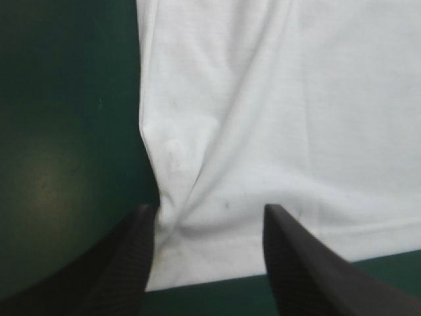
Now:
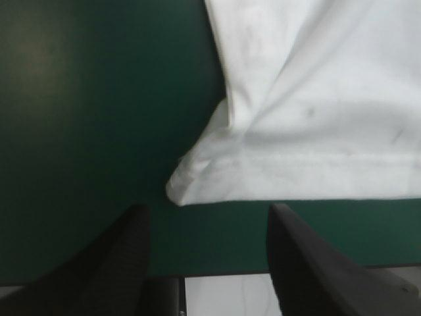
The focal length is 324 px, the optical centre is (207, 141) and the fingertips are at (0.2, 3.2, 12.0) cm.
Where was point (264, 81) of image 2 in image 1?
[182, 187]
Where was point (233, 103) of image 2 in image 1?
[163, 205]
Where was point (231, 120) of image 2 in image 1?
[160, 217]
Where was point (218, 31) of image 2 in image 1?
[151, 159]
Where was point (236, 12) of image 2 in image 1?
[161, 144]
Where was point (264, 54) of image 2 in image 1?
[181, 169]
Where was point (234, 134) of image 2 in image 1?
[164, 227]
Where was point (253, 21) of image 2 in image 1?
[173, 149]
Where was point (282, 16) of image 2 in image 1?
[192, 143]
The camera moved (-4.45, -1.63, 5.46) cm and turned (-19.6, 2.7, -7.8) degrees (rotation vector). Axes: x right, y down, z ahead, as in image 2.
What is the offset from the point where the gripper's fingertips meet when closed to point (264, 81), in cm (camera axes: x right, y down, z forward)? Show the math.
Same point in image 1: (182, 187)
Lens distortion: small
With the camera's turn undone = (182, 187) rotated by (19.6, -2.7, 7.8) degrees = (168, 70)
Parallax in x = 168 - 264 = -96 px
Pixels from centre = 168 - 207 = -39 px
Depth = (focal length × move right - pixels from centre × move ahead) / parallax = (324 × (-4.45) - (-39) × 5.46) / (-96) = (-1441.8 - (-212.94)) / (-96) = -1228.86 / (-96) = 12.8 cm
Right of the camera = (x - centre x) × depth / focal length = (264 - 207) × 12.8 / 324 = 2.3 cm
Down from the camera = (y - centre y) × depth / focal length = (81 - 141) × 12.8 / 324 = -2.4 cm
Offset = (right, down, depth) - fingertips = (2.3, -2.4, 12.8) - (0.2, 3.2, 12.0) = (2.1, -5.6, 0.8) cm
Would closing now pinch that exact spot? no
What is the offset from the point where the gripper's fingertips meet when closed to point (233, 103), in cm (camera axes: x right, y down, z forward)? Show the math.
Same point in image 1: (163, 205)
Lens distortion: small
With the camera's turn undone = (163, 205) rotated by (19.6, -2.7, 7.8) degrees = (147, 86)
Parallax in x = 147 - 233 = -86 px
Pixels from centre = 147 - 207 = -60 px
Depth = (focal length × move right - pixels from centre × move ahead) / parallax = (324 × (-4.45) - (-60) × 5.46) / (-86) = (-1441.8 - (-327.6)) / (-86) = -1114.2 / (-86) = 13.0 cm
Right of the camera = (x - centre x) × depth / focal length = (233 - 207) × 13.0 / 324 = 1.0 cm
Down from the camera = (y - centre y) × depth / focal length = (103 - 141) × 13.0 / 324 = -1.5 cm
Offset = (right, down, depth) - fingertips = (1.0, -1.5, 13.0) - (0.2, 3.2, 12.0) = (0.8, -4.7, 1.0) cm
Would closing now pinch that exact spot? no
